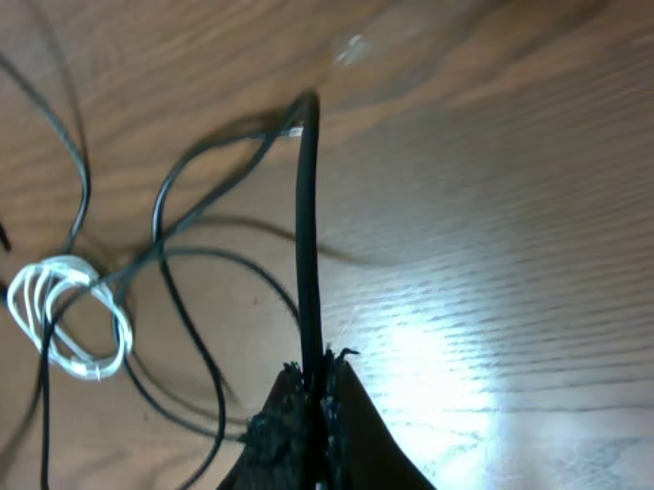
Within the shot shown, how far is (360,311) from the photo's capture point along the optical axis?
25.6 centimetres

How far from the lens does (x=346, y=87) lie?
0.224 metres

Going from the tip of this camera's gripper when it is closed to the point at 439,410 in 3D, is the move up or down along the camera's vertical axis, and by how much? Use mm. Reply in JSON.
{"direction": "down", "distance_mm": 60}

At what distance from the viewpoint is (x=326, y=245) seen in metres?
0.252

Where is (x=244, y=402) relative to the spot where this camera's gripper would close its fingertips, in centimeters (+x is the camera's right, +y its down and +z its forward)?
(-5.2, 7.4, 20.8)

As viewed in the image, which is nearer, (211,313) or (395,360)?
(395,360)

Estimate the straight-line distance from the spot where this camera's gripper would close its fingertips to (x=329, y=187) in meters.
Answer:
0.161

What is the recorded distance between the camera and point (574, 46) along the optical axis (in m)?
0.190

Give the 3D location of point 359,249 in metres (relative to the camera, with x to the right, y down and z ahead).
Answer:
(0.017, 0.003, 0.246)

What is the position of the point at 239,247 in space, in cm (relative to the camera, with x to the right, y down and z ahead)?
(-5.4, 0.1, 27.0)

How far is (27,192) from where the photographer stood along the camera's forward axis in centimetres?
31.7

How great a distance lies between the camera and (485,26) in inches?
7.81

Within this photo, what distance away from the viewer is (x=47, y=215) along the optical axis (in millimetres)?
317

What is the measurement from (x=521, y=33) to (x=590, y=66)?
3.2cm

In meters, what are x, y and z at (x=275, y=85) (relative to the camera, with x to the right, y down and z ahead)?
(-0.028, -0.086, 0.236)

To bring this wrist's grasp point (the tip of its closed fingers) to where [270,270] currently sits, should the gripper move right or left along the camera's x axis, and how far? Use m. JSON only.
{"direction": "left", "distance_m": 0.029}

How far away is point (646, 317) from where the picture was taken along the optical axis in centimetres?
21.0

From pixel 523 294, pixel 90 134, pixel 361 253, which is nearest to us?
pixel 523 294

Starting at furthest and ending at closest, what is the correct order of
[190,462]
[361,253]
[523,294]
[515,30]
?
[190,462], [361,253], [523,294], [515,30]

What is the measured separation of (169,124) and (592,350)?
0.260 m

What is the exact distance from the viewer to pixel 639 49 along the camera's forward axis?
0.603 feet

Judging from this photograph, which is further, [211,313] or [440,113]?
[211,313]

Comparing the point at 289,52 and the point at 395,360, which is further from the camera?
the point at 395,360

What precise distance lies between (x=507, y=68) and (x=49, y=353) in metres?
0.391

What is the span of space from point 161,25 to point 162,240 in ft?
0.429

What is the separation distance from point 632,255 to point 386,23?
15.5 centimetres

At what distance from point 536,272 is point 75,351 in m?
0.340
